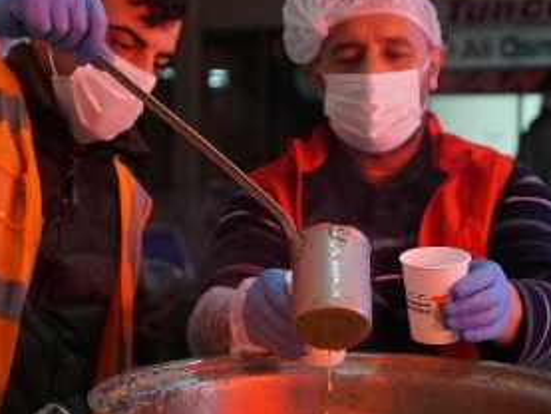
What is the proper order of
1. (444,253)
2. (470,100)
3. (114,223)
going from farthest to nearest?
(470,100) > (114,223) > (444,253)

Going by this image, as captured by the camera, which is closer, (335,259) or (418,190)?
(335,259)

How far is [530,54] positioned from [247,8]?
2749 millimetres

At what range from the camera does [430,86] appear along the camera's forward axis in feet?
7.52

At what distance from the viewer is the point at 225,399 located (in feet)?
5.18

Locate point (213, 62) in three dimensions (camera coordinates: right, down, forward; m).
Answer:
(-0.60, -1.41, 11.30)

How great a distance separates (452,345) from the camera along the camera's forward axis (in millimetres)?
1945

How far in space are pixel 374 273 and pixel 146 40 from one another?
1.87 ft

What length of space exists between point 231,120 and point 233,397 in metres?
9.63

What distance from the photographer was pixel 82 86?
195 centimetres

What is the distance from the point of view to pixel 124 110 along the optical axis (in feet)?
6.60

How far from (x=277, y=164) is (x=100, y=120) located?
1.26 ft

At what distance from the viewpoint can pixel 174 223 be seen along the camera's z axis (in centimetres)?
614

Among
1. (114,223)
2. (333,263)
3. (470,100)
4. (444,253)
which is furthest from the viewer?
(470,100)

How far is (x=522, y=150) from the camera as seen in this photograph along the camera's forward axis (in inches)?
352

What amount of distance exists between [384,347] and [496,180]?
0.35 m

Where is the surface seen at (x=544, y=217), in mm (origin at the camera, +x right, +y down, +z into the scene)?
(461, 19, 2007)

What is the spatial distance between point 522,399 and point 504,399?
0.03 metres

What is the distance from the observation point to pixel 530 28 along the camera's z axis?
961cm

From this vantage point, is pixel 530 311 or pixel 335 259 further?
pixel 530 311

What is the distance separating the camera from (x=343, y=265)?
4.73 feet

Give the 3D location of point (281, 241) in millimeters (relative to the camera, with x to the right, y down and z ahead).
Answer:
(10, 62, 2071)
